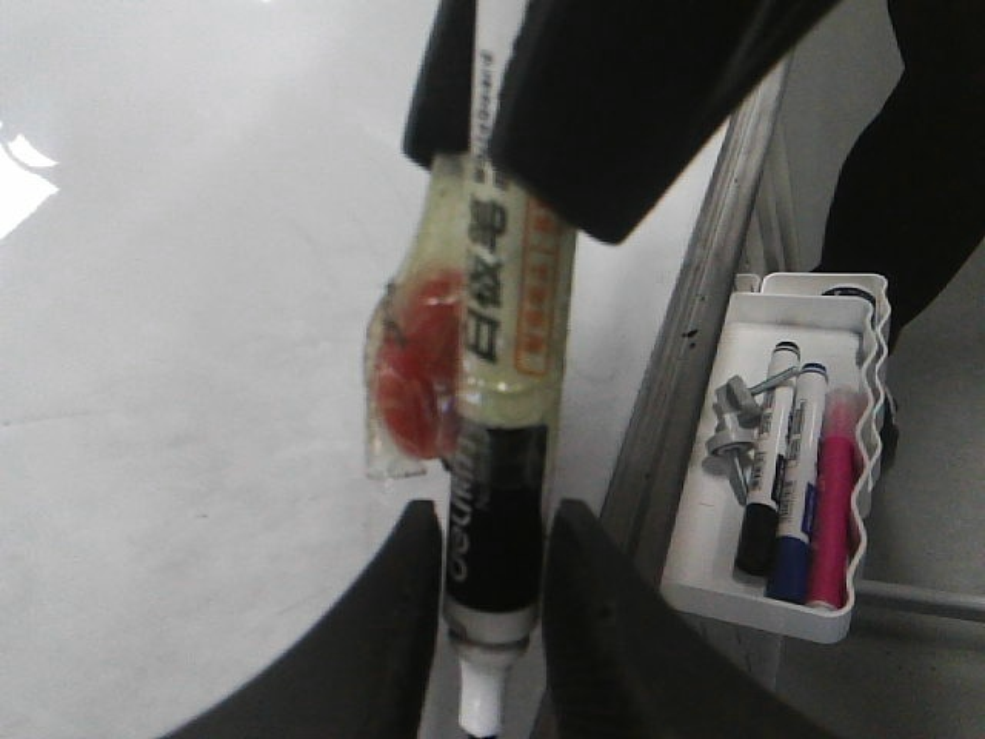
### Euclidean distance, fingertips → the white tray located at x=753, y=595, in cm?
28.4 cm, roughly.

